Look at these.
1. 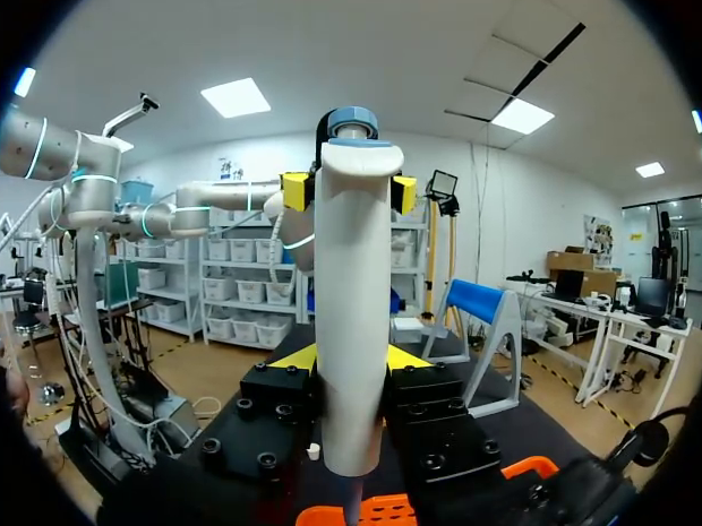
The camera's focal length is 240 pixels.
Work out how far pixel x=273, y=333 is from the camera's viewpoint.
About 2.19m
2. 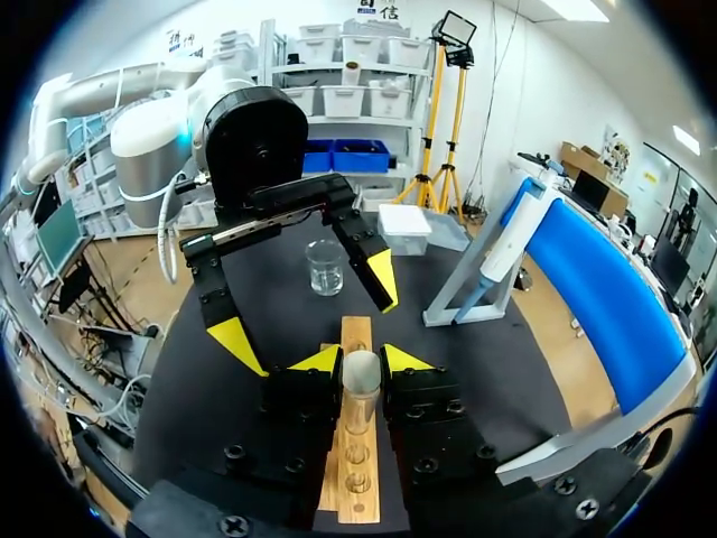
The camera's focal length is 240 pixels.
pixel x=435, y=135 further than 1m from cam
Yes
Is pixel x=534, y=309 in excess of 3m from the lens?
No
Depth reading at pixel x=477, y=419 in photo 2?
About 0.24m
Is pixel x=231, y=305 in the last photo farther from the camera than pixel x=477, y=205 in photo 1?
No
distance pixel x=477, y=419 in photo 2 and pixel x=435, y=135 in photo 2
About 2.29m
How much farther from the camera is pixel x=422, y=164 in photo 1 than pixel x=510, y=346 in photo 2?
2.31m
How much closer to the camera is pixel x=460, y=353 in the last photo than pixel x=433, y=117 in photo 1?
1.86m
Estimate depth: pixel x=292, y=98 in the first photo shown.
About 1.97m
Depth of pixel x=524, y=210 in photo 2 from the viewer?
About 0.19m
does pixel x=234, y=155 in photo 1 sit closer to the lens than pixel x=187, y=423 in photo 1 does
No
